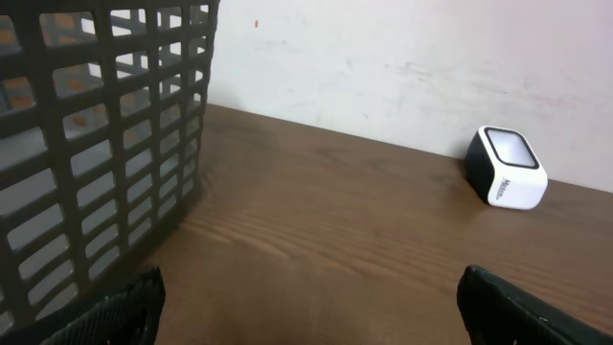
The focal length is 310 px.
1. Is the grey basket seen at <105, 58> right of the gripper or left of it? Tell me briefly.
Left, as far as I can tell.
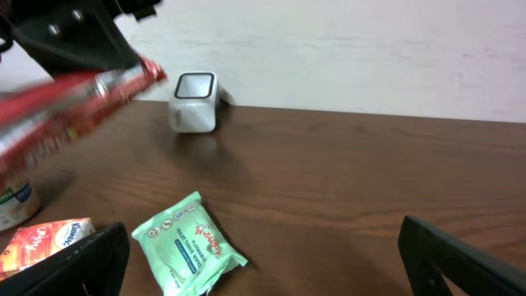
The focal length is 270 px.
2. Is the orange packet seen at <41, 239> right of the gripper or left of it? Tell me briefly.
Left, as far as I can tell.
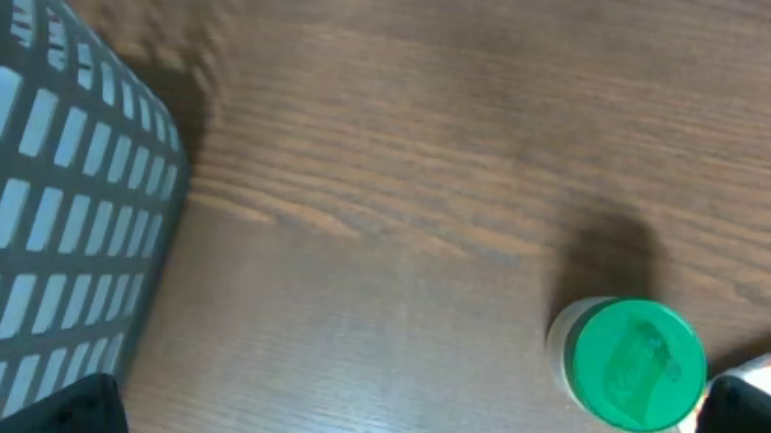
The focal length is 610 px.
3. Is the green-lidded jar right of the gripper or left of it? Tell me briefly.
Right, as far as I can tell.
